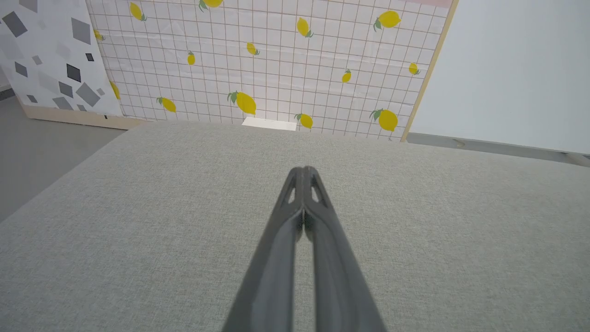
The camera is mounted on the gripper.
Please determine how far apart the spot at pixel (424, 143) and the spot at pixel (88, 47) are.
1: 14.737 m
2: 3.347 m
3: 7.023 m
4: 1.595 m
4
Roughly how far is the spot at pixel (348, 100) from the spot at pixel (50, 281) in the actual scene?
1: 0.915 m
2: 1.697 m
1
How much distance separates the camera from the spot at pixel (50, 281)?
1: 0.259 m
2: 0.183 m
2
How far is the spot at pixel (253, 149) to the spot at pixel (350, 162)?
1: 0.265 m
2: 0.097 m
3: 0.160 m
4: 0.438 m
3
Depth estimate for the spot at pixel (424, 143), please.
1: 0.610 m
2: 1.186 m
2
